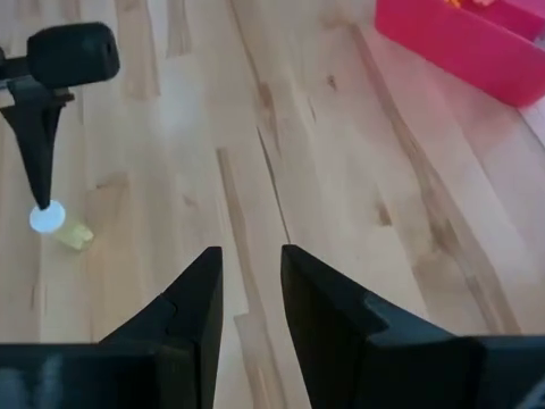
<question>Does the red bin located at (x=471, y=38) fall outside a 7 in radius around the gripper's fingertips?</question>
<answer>yes</answer>
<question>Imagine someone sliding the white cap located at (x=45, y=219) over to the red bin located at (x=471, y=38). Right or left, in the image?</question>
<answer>right</answer>
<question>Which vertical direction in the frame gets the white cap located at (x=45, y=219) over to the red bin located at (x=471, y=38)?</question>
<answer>up</answer>
